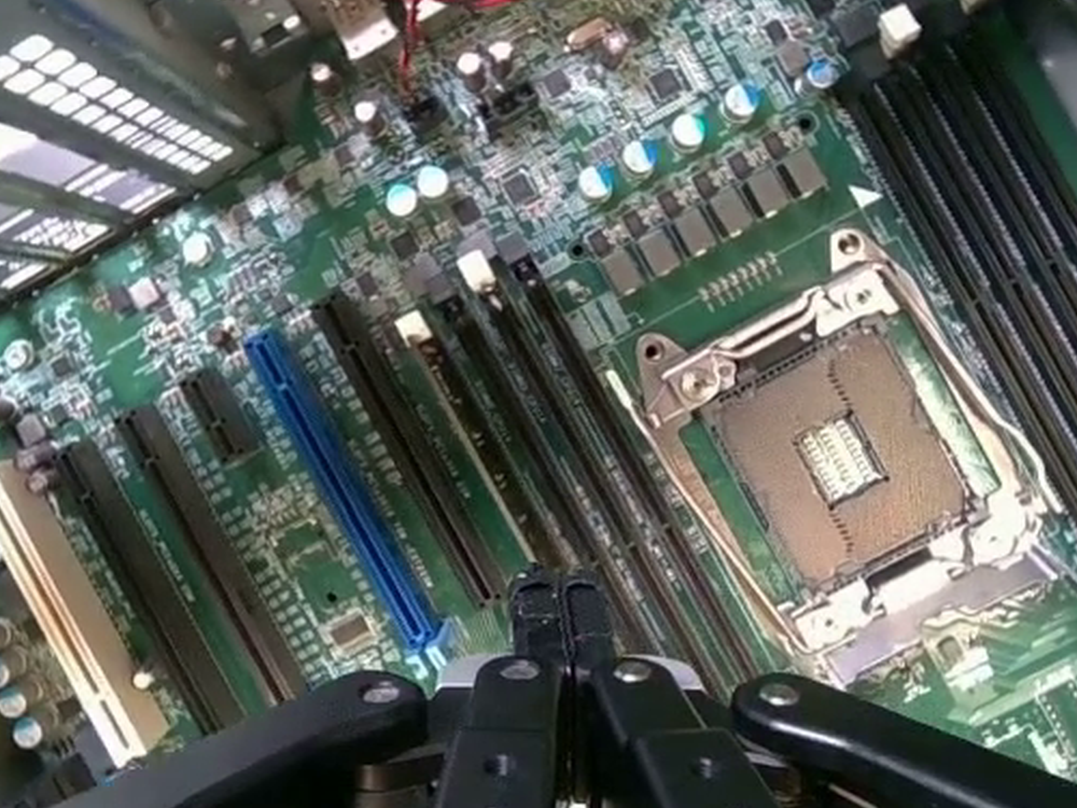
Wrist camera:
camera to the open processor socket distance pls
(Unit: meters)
0.217 m.
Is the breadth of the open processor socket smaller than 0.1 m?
Yes.
